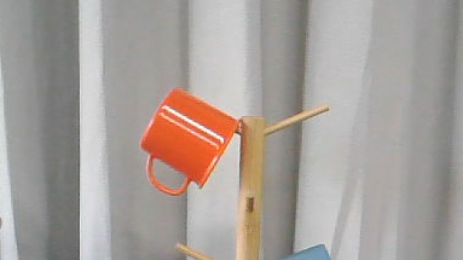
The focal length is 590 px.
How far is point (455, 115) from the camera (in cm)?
66.4
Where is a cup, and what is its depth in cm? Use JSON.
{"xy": [190, 133], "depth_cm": 49.8}
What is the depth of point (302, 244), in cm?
70.9
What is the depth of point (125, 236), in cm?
72.6
